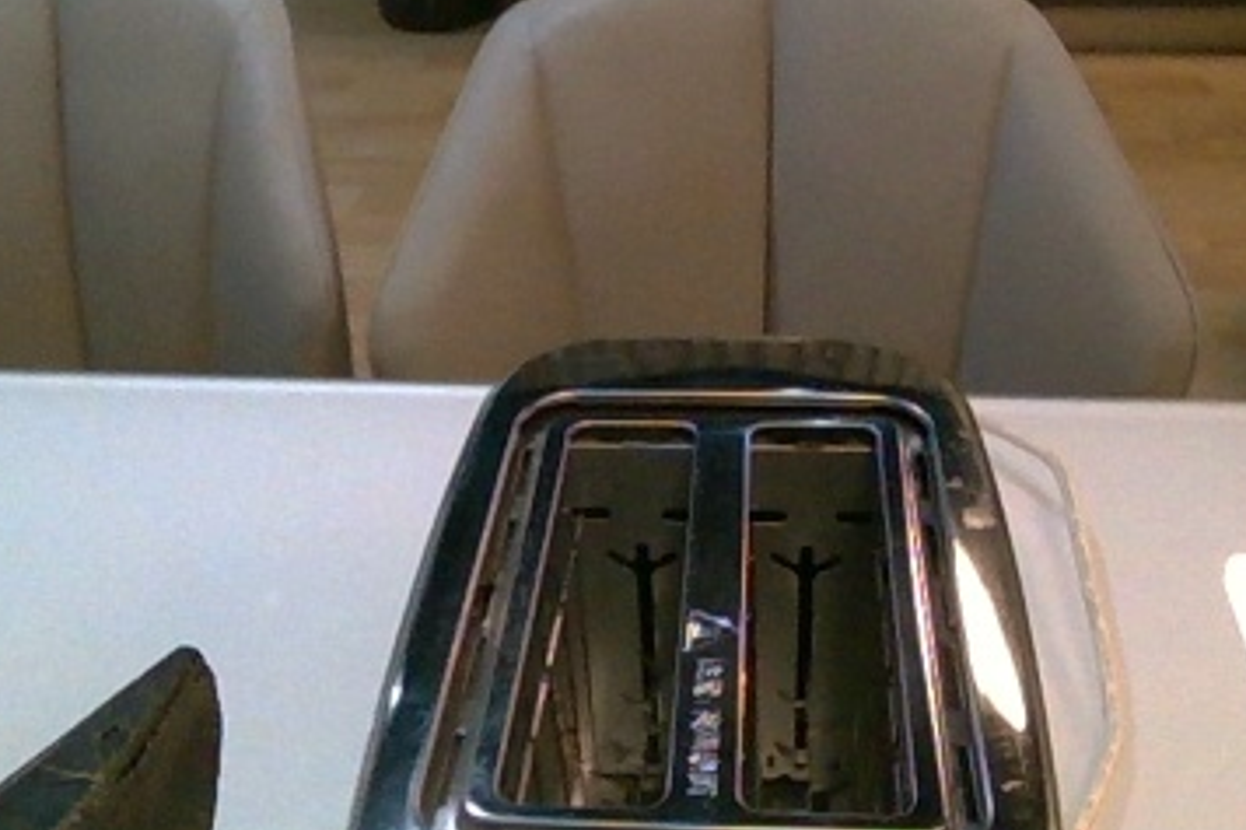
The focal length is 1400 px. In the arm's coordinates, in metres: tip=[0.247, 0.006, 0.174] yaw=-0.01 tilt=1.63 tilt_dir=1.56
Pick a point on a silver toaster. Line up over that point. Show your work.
Silver toaster: at (712, 730)
Spot straight below the gripper: below the picture
Offset right in the picture ≈ -0.005 m
Offset up in the picture ≈ 0.166 m
Picture right, in the arm's axes = (cos(yaw), sin(yaw)) = (cos(-0.01), sin(-0.01)) = (1.000, -0.010)
Picture up, in the arm's axes = (-sin(yaw), cos(yaw)) = (0.010, 1.000)
Move = offset right · picture right + offset up · picture up = -0.005 · (1.000, -0.010) + 0.166 · (0.010, 1.000) = (-0.003, 0.166) m
Target = tip + move = (0.247, 0.006) + (-0.003, 0.166) = (0.244, 0.172) m
Distance to move = √((-0.003)² + 0.166²) = 0.166 m
Lined up before moving (within 0.02 m)? 0.166 ≥ 0.02, so no
